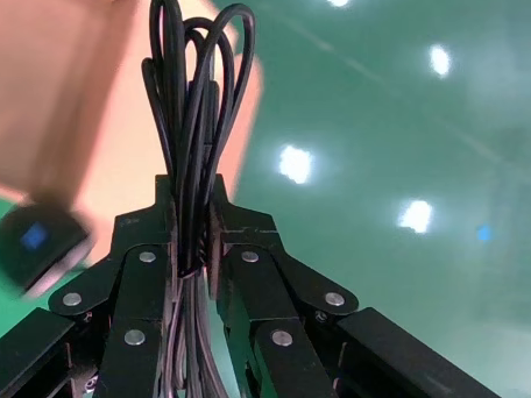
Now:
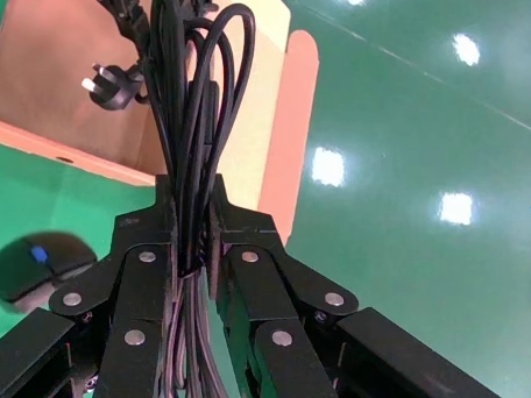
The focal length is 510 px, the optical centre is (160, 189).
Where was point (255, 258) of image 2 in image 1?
on the gripper
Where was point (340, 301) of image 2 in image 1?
on the gripper
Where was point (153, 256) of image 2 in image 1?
on the gripper
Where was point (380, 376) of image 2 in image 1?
on the gripper
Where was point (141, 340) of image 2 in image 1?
on the gripper
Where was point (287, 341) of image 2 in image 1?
on the gripper
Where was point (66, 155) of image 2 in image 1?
out of view
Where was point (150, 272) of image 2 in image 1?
on the gripper
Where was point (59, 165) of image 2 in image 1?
out of view
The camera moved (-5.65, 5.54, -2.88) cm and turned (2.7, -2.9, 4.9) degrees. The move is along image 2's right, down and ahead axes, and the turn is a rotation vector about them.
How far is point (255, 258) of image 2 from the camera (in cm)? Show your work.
In image 1: it moves with the camera, so can't triangulate
Depth by eye ≈ 11.5 cm
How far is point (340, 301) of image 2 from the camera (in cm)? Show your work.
In image 1: it moves with the camera, so can't triangulate
Depth by eye ≈ 10.1 cm
